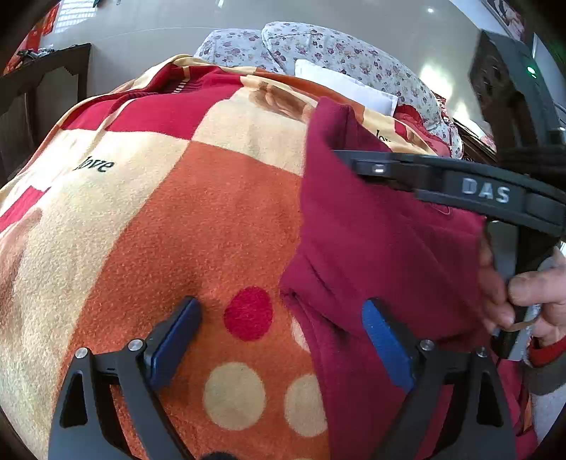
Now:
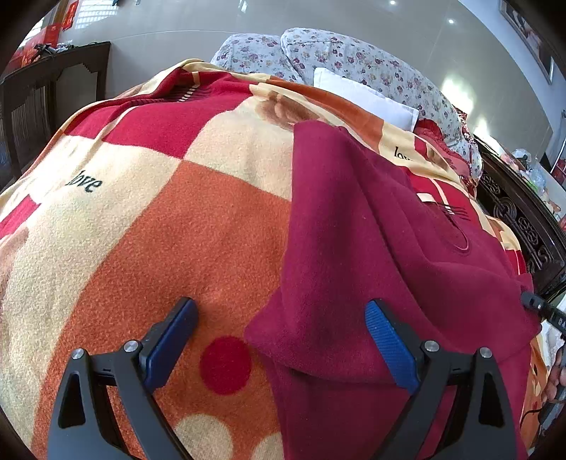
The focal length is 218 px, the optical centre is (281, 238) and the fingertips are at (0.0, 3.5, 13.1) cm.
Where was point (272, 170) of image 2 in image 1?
[273, 147]
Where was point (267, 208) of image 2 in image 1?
[272, 179]
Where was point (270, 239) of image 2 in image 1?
[277, 203]
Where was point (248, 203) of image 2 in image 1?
[255, 175]
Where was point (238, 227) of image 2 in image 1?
[249, 193]
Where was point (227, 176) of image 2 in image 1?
[234, 152]
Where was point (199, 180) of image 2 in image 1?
[209, 156]
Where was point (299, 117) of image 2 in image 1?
[289, 105]
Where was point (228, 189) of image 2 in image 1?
[236, 163]
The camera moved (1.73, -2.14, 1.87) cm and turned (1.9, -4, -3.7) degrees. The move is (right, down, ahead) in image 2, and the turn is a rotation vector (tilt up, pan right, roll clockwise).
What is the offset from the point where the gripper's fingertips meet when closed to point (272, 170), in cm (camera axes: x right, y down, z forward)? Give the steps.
Match in image 1: (273, 147)
Lens distortion: small
Without the rotation = (273, 147) rotated by (-1.9, 4, 3.7) degrees = (294, 155)
Shift in x = 294 - 272 = 22 px
Pixels from centre = 294 - 281 = 13 px
Depth = (focal length · move right - pixels from centre · move ahead) / shift = (218 · 1.73 - 13 · 1.87) / 22 = (377.14 - 24.31) / 22 = 352.83 / 22 = 16.0 cm
Right of the camera ≈ -0.7 cm
Down from the camera ≈ -5.2 cm
Offset = (right, down, depth) - fingertips = (-0.7, -5.2, 16.0) - (0.0, 3.5, 13.1) = (-0.7, -8.7, 2.9) cm
Between the fingers? no
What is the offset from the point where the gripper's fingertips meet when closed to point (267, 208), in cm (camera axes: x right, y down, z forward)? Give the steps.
Match in image 1: (272, 179)
Lens distortion: small
Without the rotation = (272, 179) rotated by (-1.9, 4, 3.7) degrees = (291, 187)
Shift in x = 291 - 267 = 24 px
Pixels from centre = 291 - 281 = 10 px
Depth = (focal length · move right - pixels from centre · move ahead) / shift = (218 · 1.73 - 10 · 1.87) / 24 = (377.14 - 18.7) / 24 = 358.44 / 24 = 14.9 cm
Right of the camera = (x - centre x) · depth / focal length = (267 - 281) · 14.9 / 218 = -1.0 cm
Down from the camera = (y - centre y) · depth / focal length = (208 - 238) · 14.9 / 218 = -2.1 cm
Offset = (right, down, depth) - fingertips = (-1.0, -2.1, 14.9) - (0.0, 3.5, 13.1) = (-1.0, -5.6, 1.8) cm
Between the fingers? no
